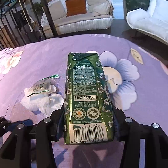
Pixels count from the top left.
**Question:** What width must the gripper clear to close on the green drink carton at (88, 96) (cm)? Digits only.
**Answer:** 5.0

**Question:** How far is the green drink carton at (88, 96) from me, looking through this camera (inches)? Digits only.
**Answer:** 4.0

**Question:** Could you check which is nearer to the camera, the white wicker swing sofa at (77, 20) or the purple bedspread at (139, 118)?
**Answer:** purple bedspread

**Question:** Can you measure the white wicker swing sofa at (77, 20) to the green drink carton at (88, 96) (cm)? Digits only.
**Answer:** 125.9

